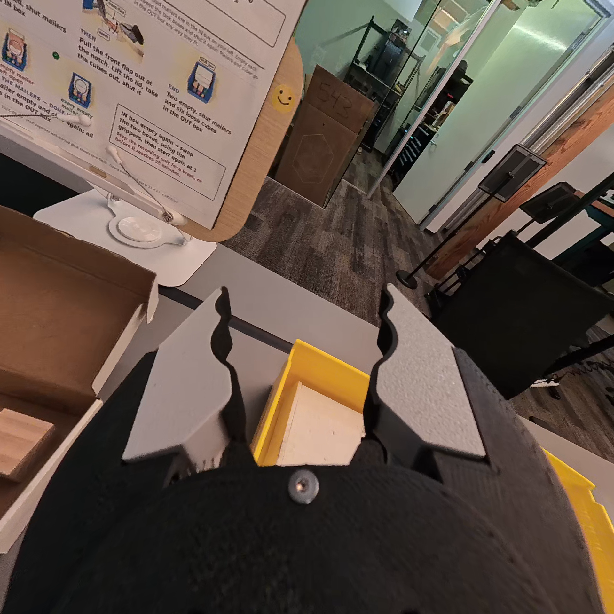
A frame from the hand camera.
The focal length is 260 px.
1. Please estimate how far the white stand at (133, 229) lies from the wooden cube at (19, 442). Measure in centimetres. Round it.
33 centimetres
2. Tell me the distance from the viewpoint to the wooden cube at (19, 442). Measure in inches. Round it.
8 inches
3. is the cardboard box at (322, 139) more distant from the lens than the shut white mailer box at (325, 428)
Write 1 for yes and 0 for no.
1
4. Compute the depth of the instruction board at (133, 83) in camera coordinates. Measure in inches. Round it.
11 inches
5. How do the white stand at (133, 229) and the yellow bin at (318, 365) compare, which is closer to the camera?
The yellow bin
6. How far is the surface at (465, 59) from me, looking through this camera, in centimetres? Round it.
368 centimetres
